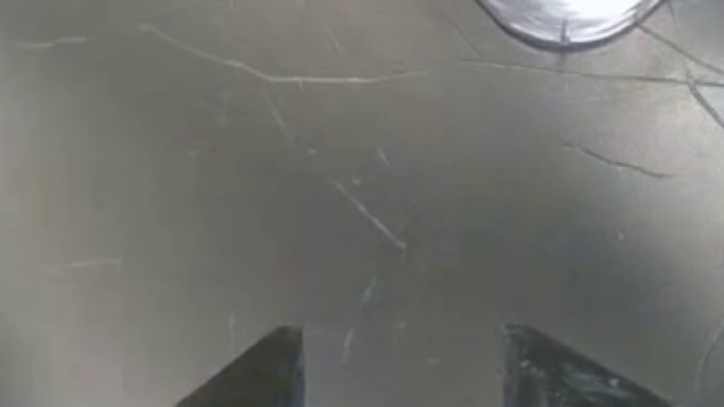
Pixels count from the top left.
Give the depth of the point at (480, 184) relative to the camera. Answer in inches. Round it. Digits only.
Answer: 8
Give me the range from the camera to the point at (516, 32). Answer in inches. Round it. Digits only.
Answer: 8
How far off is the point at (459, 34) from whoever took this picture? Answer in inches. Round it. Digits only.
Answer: 8
